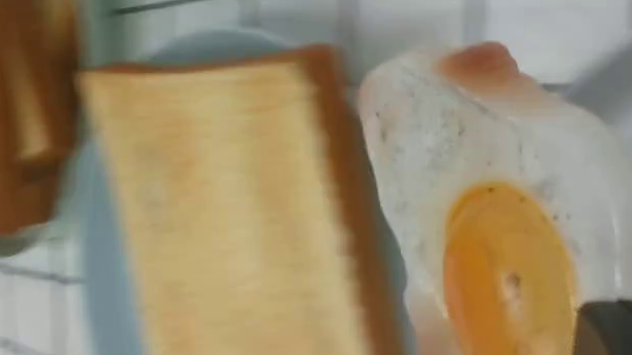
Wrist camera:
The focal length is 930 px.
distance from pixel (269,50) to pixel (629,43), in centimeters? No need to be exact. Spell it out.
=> twelve centimetres
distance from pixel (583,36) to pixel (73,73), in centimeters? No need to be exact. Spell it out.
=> twenty-two centimetres
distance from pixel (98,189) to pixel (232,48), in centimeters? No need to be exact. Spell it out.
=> ten centimetres
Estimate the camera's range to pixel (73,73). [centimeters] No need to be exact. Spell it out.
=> thirty-nine centimetres
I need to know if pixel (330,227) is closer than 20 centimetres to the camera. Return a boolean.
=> false
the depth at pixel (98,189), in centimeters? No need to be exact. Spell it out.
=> thirty-eight centimetres
